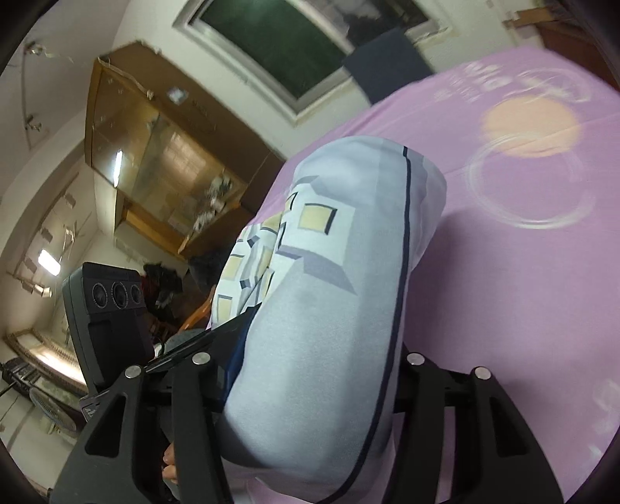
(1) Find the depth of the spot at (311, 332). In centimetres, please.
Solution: The spot at (311, 332) sits about 7.5 centimetres away.
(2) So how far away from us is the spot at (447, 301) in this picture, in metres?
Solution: 0.164 metres.
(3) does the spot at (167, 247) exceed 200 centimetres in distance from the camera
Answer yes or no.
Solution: Yes
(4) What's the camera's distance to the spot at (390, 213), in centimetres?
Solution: Roughly 9.8 centimetres.
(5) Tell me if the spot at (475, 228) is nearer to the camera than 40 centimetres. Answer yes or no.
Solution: Yes
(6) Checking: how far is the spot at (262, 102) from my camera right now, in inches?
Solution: About 48.5 inches.
